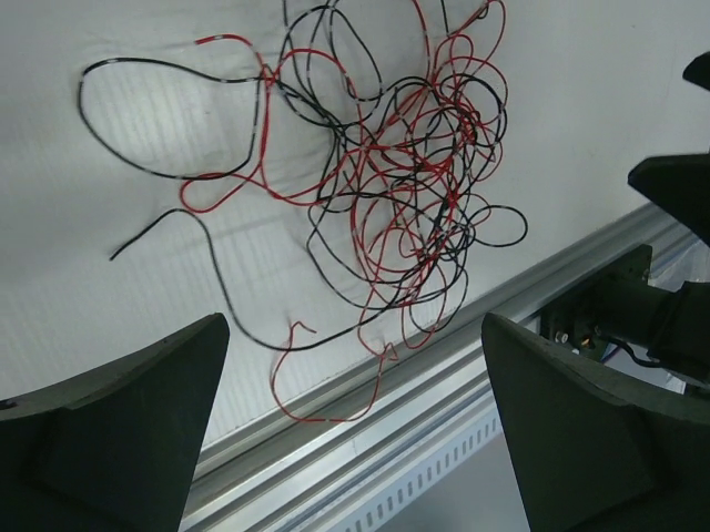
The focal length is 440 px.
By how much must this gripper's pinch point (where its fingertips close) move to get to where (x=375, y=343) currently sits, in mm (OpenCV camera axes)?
(15, 32, 157)

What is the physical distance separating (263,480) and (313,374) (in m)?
0.077

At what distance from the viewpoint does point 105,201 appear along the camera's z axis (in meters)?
0.188

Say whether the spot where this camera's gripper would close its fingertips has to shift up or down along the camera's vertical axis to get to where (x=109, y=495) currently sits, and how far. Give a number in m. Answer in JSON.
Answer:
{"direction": "down", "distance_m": 0.024}

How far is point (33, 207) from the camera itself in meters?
0.174

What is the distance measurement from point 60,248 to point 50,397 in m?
0.131

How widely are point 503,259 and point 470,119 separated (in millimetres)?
126

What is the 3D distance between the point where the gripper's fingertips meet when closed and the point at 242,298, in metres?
0.108

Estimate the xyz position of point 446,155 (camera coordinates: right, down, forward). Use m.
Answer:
(0.060, -0.079, 0.293)

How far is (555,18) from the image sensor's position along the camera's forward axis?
31.7cm

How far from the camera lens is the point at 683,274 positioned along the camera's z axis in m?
0.602

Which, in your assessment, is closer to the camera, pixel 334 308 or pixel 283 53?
pixel 283 53

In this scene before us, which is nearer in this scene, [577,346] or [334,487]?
[334,487]

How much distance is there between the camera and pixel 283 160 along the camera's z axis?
0.749 ft

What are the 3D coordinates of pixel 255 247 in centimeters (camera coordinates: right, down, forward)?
(-5.4, -1.4, 23.4)

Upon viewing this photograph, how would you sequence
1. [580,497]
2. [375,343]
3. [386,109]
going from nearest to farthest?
1. [580,497]
2. [386,109]
3. [375,343]

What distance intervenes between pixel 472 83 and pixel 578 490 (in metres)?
0.266

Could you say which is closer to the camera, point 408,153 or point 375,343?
point 408,153

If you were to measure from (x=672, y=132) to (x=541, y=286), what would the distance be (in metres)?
0.249

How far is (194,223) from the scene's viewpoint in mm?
212

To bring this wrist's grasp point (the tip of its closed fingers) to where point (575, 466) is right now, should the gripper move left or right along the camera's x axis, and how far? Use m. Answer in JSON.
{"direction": "right", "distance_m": 0.045}

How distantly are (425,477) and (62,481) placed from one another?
0.371 m

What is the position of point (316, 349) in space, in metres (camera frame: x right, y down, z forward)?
(-0.026, 0.049, 0.277)

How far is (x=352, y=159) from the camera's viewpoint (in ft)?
0.826

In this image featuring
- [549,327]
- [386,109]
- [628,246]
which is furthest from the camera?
[628,246]

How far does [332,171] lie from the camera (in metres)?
0.246

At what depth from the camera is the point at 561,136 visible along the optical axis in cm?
36.1
